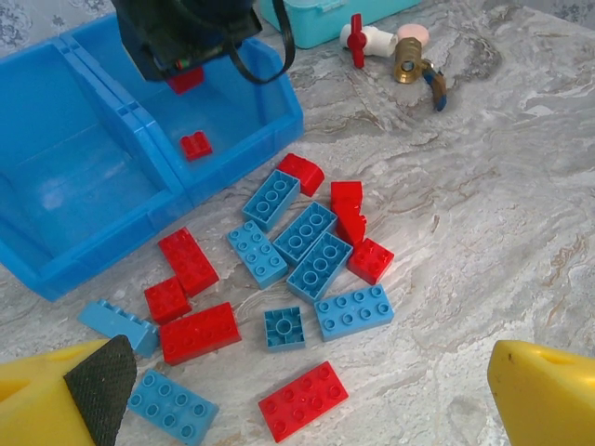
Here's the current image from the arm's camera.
<question>If you moved straight from the lens to each object at the same pace, which trip, to the red lego at (296, 404) or the brass fitting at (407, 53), would be slower?
(A) the brass fitting
(B) the red lego</question>
<answer>A</answer>
<question>If the image centre were the origin and the x-axis pointed right, would the brass fitting's x value be positive or negative?
(A) negative
(B) positive</question>
<answer>B</answer>
<question>When handing tools across in bottom-to-top image order, which of the brass fitting or the red rectangular plastic brick at (197, 274) passes over last?
(A) the brass fitting
(B) the red rectangular plastic brick</question>
<answer>A</answer>
<question>Rotate the picture 90 degrees clockwise. Does the red rectangular plastic brick at (197, 274) end up below or above the red lego at (296, 404)?
(A) above
(B) below</question>
<answer>A</answer>
<question>Starting at the brass fitting in the picture, which horizontal direction leads away from the red lego at (296, 404), right or left?
(A) right
(B) left</question>
<answer>A</answer>
<question>In a Cartesian frame with y pointing up over the image, would subtracting the y of the red lego at (296, 404) from the y of the red rectangular plastic brick at (197, 274) give a positive or negative number?
(A) negative
(B) positive</question>
<answer>B</answer>
